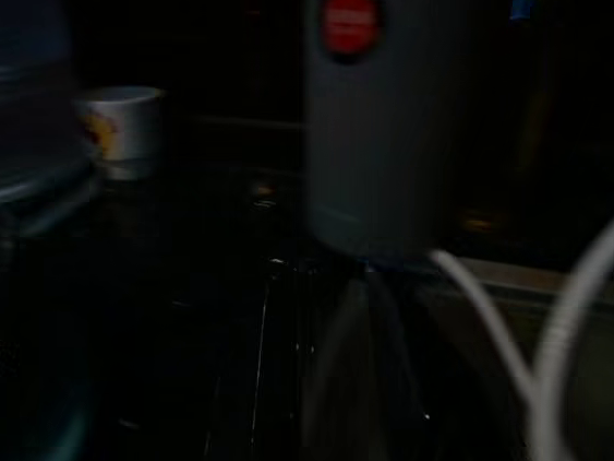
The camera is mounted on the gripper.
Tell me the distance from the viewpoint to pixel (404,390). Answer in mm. That's 73 millimeters.
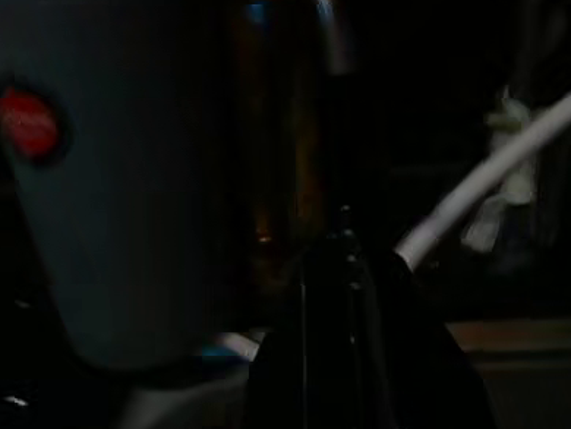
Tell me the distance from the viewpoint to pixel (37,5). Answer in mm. That's 254 millimeters.
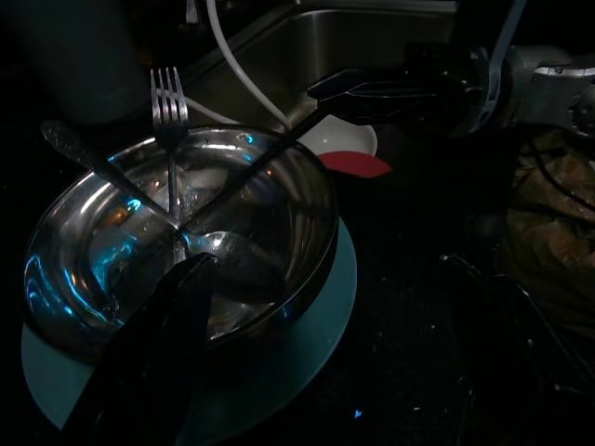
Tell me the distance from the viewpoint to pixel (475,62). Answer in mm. That's 241 millimeters.
